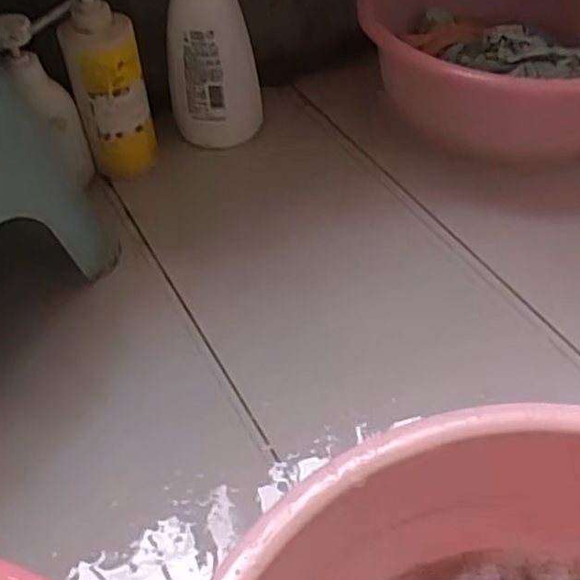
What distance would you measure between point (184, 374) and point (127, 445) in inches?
3.61

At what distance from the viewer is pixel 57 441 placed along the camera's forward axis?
0.72 meters

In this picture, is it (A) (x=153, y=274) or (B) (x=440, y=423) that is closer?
(B) (x=440, y=423)

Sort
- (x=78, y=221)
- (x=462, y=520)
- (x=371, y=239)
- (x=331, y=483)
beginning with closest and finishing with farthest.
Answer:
(x=331, y=483) < (x=462, y=520) < (x=78, y=221) < (x=371, y=239)

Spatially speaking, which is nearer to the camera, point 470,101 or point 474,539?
point 474,539

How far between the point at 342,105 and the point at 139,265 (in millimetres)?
341

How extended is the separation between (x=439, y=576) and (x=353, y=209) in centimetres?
50.8

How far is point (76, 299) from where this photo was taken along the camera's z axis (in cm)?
73.2

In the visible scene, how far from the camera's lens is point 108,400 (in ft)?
2.44

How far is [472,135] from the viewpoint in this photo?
81.7cm

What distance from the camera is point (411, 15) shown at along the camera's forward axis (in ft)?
3.15

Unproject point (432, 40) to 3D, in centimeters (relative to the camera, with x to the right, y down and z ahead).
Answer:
(18.4, -32.2, 90.8)

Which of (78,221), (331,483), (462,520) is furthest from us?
(78,221)

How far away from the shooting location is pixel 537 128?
0.78 meters

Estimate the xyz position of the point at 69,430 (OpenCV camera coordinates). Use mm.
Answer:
(-220, 141, 729)

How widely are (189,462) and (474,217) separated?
413 mm

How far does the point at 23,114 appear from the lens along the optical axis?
668 mm

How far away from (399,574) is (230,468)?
329mm

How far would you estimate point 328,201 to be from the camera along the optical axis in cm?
89.2

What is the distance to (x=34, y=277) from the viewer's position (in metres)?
0.69

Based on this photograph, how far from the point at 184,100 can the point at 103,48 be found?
12.3cm

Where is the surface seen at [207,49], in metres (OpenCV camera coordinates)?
(-0.091, -0.268, 0.793)

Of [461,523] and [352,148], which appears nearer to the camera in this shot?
[461,523]
